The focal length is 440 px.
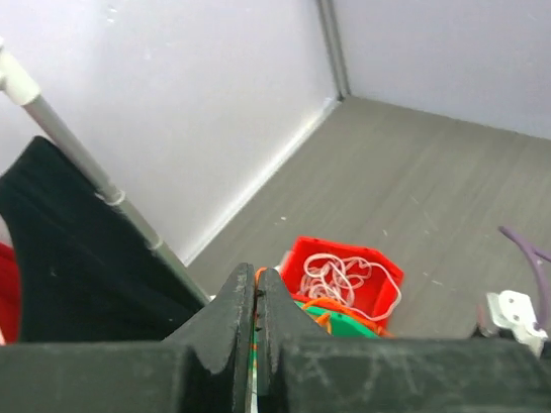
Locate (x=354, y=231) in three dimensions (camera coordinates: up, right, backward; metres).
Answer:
(-0.047, 0.145, -0.812)

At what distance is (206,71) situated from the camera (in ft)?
2.685

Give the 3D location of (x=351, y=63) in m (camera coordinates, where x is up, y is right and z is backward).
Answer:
(0.333, 0.175, -1.033)

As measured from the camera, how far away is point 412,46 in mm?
901

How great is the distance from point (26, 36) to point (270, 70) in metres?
0.487

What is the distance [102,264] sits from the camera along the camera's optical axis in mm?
563

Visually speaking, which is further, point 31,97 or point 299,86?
point 299,86

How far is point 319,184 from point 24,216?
573mm

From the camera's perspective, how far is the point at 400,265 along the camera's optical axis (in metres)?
0.742

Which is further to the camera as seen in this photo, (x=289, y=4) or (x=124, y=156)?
(x=289, y=4)

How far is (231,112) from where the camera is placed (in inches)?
35.10

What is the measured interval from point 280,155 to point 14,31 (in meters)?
0.576

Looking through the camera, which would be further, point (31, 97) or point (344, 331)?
point (344, 331)

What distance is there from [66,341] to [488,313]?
465 millimetres

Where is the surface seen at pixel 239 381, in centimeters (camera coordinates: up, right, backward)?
(-2.8, -0.6, -7.0)

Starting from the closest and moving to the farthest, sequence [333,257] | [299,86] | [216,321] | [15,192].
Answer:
1. [216,321]
2. [15,192]
3. [333,257]
4. [299,86]

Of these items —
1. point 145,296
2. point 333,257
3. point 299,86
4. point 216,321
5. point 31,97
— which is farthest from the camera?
point 299,86

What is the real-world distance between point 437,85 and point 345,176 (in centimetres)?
27.5

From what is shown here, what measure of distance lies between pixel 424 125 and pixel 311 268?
415 mm

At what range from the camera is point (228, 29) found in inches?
32.43

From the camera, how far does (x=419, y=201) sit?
0.815 metres

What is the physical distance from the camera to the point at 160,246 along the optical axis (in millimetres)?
589

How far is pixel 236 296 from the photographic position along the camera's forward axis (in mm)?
110
